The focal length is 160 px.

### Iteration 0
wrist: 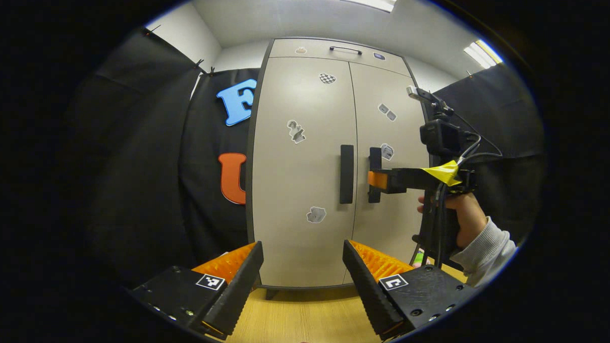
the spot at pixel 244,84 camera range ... 76 cm
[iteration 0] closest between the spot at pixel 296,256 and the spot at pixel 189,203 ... The spot at pixel 296,256
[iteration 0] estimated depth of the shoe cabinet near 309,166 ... 35 cm

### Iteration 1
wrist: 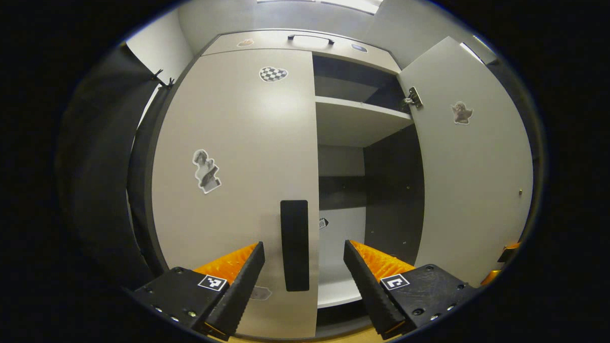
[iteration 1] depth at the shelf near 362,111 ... 25 cm
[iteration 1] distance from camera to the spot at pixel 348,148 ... 50 cm
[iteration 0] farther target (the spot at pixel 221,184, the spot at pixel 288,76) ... The spot at pixel 221,184
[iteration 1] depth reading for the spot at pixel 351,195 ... 49 cm
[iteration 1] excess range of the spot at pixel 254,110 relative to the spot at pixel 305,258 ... 5 cm
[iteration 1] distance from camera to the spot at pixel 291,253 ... 15 cm
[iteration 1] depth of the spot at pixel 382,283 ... 6 cm
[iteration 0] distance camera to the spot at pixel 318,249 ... 36 cm
